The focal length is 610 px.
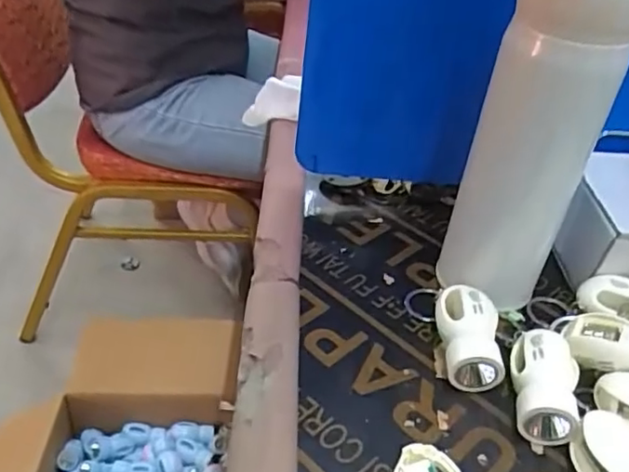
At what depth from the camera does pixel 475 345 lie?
1.105 ft

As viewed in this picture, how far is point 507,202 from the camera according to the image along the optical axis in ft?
1.243

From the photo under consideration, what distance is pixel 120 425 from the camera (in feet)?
3.264

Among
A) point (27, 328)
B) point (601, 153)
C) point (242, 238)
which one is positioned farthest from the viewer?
point (27, 328)

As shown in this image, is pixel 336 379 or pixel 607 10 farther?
pixel 336 379

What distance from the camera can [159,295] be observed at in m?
1.440

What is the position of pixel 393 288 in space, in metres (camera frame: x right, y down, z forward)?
(0.052, 0.035, 0.405)

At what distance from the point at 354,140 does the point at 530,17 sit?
184mm

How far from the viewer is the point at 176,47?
970 mm

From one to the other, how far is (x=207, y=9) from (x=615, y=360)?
0.817 meters

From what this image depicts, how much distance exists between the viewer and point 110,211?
1583 millimetres

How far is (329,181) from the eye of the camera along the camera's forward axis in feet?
1.605

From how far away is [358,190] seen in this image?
19.07 inches

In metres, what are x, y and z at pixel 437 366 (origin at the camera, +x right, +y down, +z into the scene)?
(0.072, 0.076, 0.355)

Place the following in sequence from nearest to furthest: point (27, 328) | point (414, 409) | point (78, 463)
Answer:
1. point (414, 409)
2. point (78, 463)
3. point (27, 328)

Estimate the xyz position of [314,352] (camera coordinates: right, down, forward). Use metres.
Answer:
(0.000, 0.069, 0.357)

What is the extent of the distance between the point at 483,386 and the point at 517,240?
0.326 feet

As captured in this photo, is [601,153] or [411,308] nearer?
[411,308]

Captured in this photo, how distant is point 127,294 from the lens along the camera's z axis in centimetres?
145.4

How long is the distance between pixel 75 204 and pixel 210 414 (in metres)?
0.428

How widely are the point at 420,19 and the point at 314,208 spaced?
7.20 inches

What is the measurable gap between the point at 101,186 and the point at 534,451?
87.5cm

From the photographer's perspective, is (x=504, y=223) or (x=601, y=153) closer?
(x=504, y=223)
